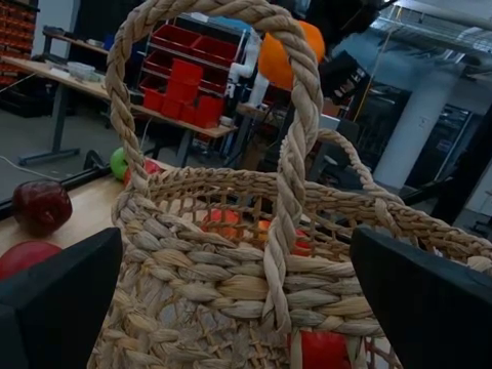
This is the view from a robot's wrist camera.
How far forward along the gripper's pointing direction does the basket at (219, 296) sit relative to the gripper's fingertips?
A. 1.7 centimeters
B. 2.8 centimeters
-> A
What lateral offset do the fingertips have to make up to be aligned with the basket at (219, 296)?
-> left 0.7 centimeters
How far must you still advance to be level with the red fruit at (41, 199)?
A. 67.8 centimeters
B. 312.0 centimeters
C. 145.5 centimeters
D. 31.6 centimeters
-> D
is the red fruit at (41, 199) on the gripper's right side
A. Yes
B. No
-> B
Which direction, up or down in its own view, must the hand go to point right at the basket at (219, 296)?
A. down
B. up
-> A
